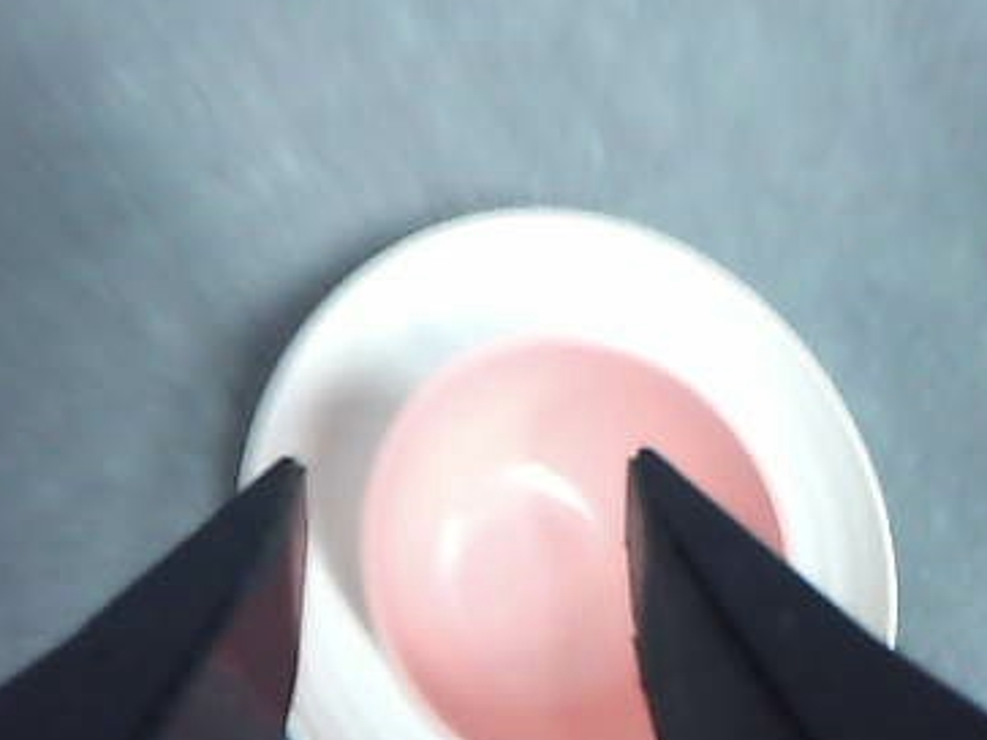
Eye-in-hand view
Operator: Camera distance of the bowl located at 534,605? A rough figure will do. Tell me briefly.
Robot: About 37 cm.
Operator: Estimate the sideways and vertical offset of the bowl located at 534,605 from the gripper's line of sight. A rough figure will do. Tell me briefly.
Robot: Shift 2 cm right and 18 cm down.
